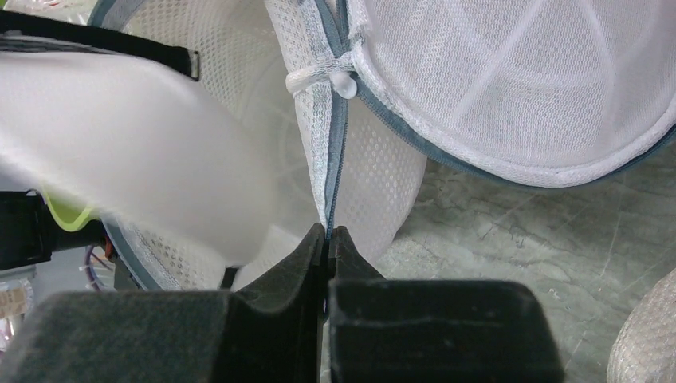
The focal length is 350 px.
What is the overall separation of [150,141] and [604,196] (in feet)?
0.76

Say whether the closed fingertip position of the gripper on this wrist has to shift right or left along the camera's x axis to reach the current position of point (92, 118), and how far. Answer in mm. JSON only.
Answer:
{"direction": "left", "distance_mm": 105}

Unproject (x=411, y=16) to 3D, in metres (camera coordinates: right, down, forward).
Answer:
(0.026, -0.068, 0.135)

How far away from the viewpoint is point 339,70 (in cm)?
13.3

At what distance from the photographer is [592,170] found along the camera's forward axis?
0.14 metres

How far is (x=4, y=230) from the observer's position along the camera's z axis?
370 millimetres

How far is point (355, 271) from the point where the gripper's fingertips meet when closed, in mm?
59

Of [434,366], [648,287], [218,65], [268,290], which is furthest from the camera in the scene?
[218,65]

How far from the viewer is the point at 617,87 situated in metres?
0.14

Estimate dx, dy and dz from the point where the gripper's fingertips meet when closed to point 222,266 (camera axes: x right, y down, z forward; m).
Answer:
(-0.066, 0.027, 0.054)

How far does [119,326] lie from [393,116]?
0.12 metres

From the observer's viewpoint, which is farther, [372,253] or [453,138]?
[372,253]

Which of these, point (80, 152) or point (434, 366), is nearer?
point (434, 366)

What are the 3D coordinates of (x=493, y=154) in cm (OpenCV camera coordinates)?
(5.9, -1.4, 13.6)

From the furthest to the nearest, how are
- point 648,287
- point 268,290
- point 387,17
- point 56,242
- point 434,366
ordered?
1. point 56,242
2. point 648,287
3. point 387,17
4. point 268,290
5. point 434,366

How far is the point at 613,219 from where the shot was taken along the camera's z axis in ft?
0.57

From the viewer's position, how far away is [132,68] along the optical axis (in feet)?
0.54

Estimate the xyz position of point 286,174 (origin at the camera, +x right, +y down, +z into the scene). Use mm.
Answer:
(-47, -13, 284)

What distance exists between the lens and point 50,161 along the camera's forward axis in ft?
0.45

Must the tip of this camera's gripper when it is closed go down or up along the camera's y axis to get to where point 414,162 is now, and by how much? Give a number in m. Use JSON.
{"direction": "up", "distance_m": 0.034}

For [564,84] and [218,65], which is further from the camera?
[218,65]

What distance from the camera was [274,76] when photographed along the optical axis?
27.8 cm

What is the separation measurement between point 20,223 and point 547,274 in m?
0.51

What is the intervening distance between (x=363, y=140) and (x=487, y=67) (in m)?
0.06

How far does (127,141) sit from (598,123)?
204mm

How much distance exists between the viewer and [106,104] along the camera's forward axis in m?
0.15

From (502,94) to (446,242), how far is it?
0.371 ft
